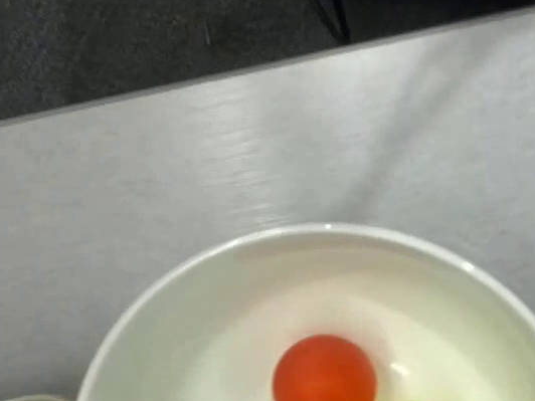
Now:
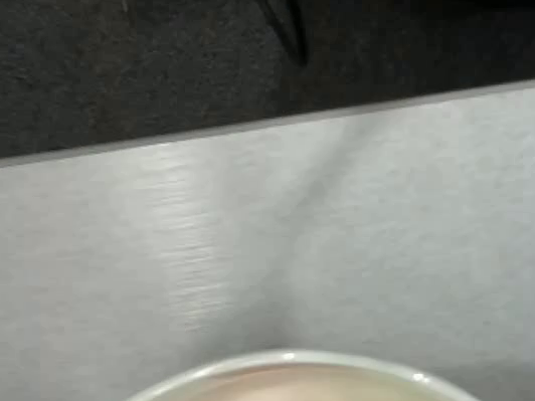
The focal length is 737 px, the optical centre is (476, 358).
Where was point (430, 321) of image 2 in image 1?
[448, 233]
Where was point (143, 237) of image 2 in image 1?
[194, 166]
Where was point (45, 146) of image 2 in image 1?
hidden
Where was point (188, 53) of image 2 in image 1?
hidden
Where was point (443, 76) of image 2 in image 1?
hidden
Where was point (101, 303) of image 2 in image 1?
[160, 226]
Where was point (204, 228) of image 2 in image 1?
[245, 156]
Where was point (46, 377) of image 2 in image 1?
[117, 294]
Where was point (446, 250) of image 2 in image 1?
[459, 167]
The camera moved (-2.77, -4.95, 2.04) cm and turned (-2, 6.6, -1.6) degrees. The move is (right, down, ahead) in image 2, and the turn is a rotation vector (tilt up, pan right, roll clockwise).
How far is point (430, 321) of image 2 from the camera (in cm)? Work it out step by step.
Match in image 1: (448, 233)
Lens distortion: small
With the camera's turn undone = (448, 233) rotated by (2, -6.6, 1.6) degrees = (366, 203)
Disparity in y = 203 - 321 = -118 px
Pixels from centre = 203 - 358 = -155 px
Depth = (focal length * move down - pixels from centre * move ahead) / disparity = (737 * (-4.95) - (-155) * 2.04) / (-118) = (-3648.15 - (-316.2)) / (-118) = -3331.95 / (-118) = 28.2 cm
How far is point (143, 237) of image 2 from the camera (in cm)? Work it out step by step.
Match in image 1: (194, 166)
Lens distortion: small
With the camera's turn undone = (194, 166) rotated by (2, -6.6, 1.6) degrees = (94, 118)
Disparity in y = 118 - 237 = -119 px
Pixels from centre = 118 - 358 = -240 px
Depth = (focal length * move down - pixels from centre * move ahead) / disparity = (737 * (-4.95) - (-240) * 2.04) / (-119) = (-3648.15 - (-489.6)) / (-119) = -3158.55 / (-119) = 26.5 cm
